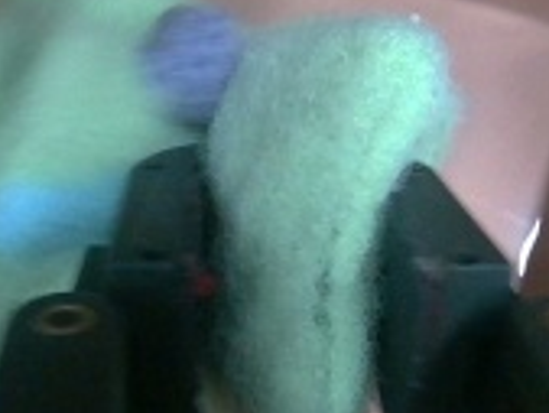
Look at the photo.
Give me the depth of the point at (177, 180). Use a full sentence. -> The point at (177, 180) lies at roughly 9.1 cm from the camera.
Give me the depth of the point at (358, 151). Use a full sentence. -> The point at (358, 151) lies at roughly 8.7 cm from the camera.
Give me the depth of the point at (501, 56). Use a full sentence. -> The point at (501, 56) lies at roughly 14.5 cm from the camera.
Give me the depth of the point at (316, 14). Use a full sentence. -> The point at (316, 14) lies at roughly 14.9 cm from the camera.
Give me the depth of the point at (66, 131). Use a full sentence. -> The point at (66, 131) lies at roughly 12.0 cm from the camera.
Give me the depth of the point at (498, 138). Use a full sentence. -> The point at (498, 138) lies at roughly 14.3 cm from the camera.
